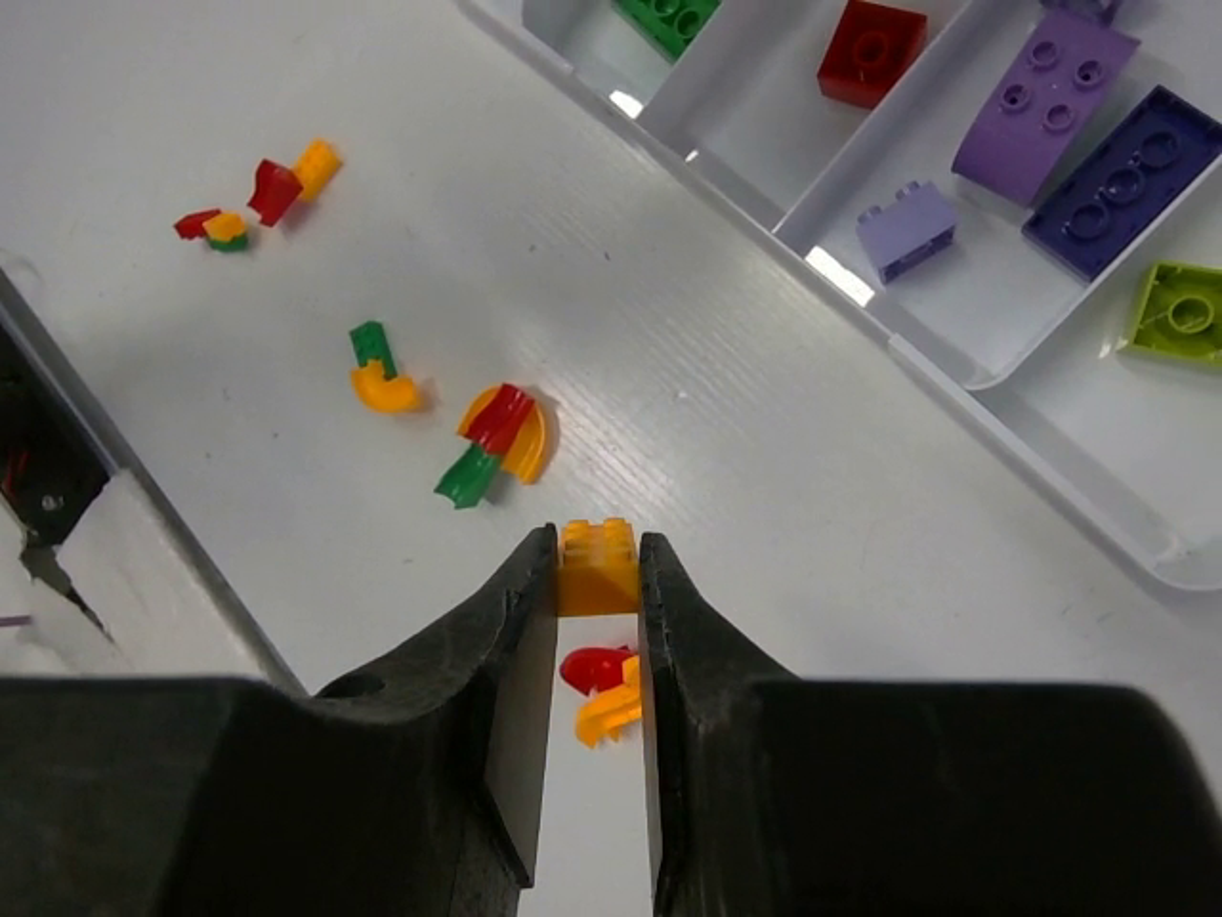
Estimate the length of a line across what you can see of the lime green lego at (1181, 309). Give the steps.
Actual size: about 3.2 cm
Endpoints: (1172, 358), (1189, 266)
Size in pixels = sqrt((1189 - 1172)^2 + (358 - 266)^2) = 94 px
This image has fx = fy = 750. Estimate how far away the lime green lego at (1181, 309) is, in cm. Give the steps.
Distance = focal length * actual size / size in pixels = 750 * 3.2 / 94 = 25.5 cm
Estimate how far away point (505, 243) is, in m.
0.383
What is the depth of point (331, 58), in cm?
42.3
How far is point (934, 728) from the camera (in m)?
0.032
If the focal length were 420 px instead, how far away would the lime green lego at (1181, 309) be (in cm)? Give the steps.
Distance = focal length * actual size / size in pixels = 420 * 3.2 / 94 = 14.3 cm
